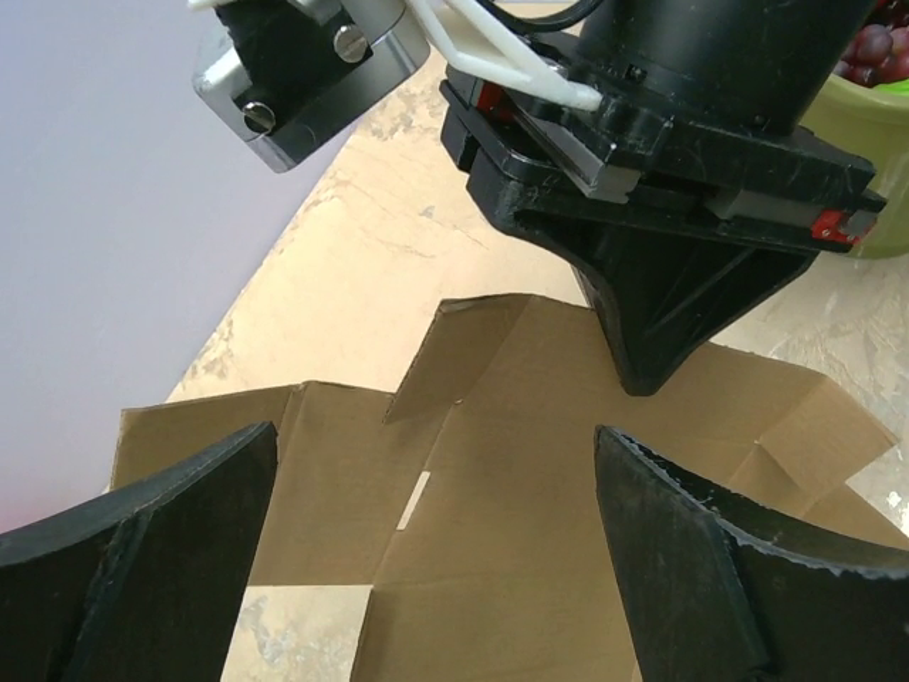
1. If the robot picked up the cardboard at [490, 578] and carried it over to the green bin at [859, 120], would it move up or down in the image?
Up.
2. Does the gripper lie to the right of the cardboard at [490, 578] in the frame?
No.
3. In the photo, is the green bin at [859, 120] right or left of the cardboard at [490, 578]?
Right.
